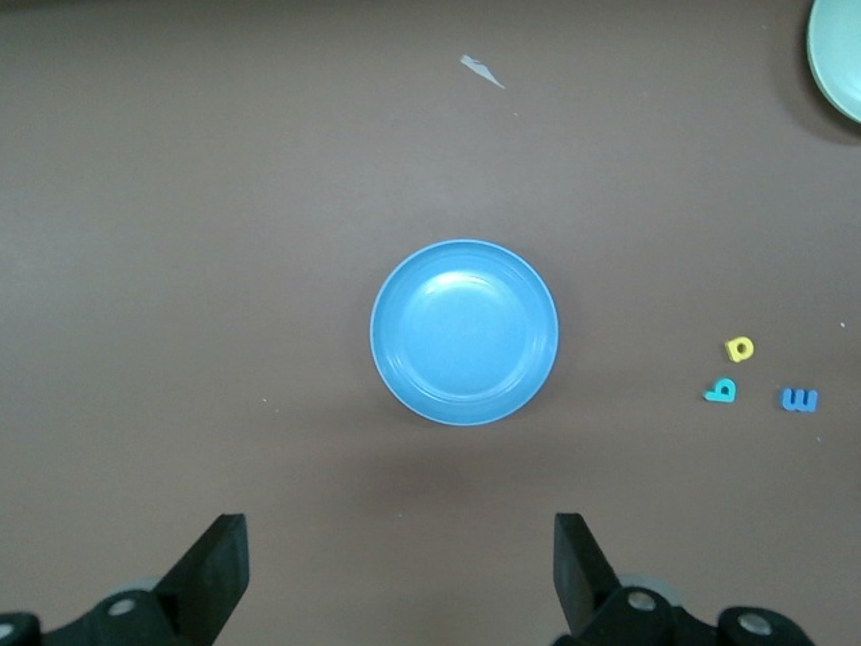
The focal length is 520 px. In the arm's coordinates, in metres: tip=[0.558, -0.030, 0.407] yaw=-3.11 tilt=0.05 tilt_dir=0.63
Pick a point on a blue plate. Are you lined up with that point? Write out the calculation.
Blue plate: pixel (464, 323)
Going straight down, the gripper lands at: (442, 342)
Offset right in the image ≈ 0.025 m
Offset up in the image ≈ 0.019 m
Image right, in the arm's axes = (cos(yaw), sin(yaw)) = (cos(-3.11), sin(-3.11)) = (-1.000, -0.032)
Image up, in the arm's axes = (-sin(yaw), cos(yaw)) = (0.032, -1.000)
Move = offset right * image right + offset up * image up = 0.025 * (-1.000, -0.032) + 0.019 * (0.032, -1.000) = (-0.024, -0.020) m
Goal = tip + move = (0.558, -0.030) + (-0.024, -0.020) = (0.534, -0.050) m
Length of the move = sqrt((-0.024)^2 + (-0.020)^2) = 0.031 m
Lined up (within 0.02 m)? 0.031 >= 0.02, so no
